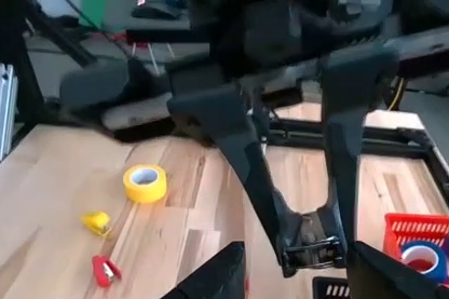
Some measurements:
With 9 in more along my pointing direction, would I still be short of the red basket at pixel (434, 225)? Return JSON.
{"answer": true}
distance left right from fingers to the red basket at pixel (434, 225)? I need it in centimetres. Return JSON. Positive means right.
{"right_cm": 21.5}
